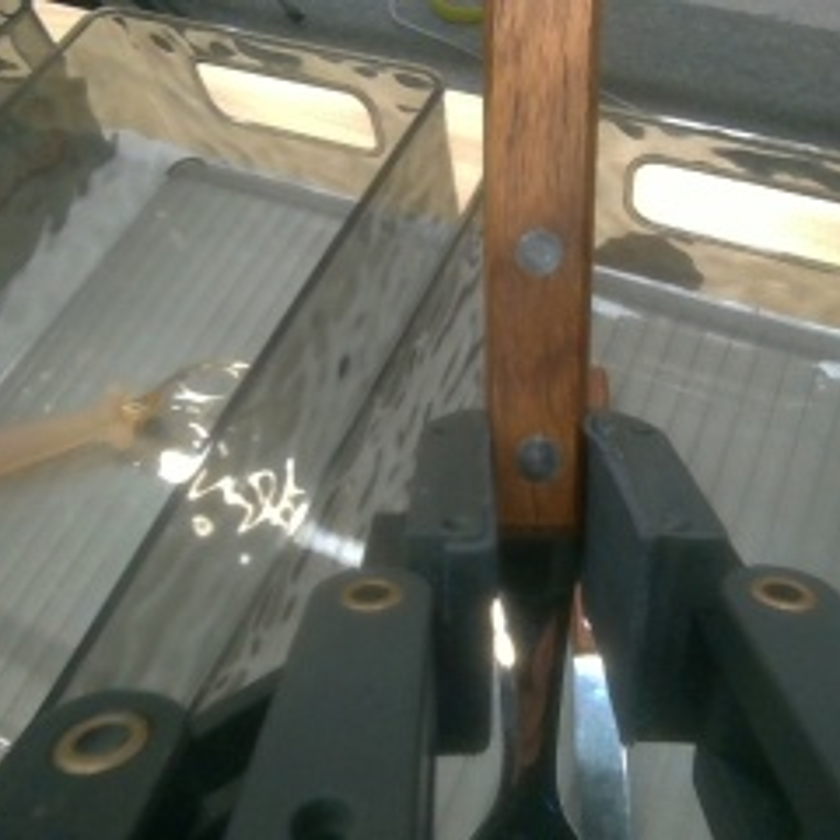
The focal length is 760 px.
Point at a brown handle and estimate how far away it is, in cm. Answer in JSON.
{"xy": [544, 470], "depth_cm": 8.9}
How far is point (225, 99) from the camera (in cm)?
31.7
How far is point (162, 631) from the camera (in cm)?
20.2
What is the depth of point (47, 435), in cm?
27.5
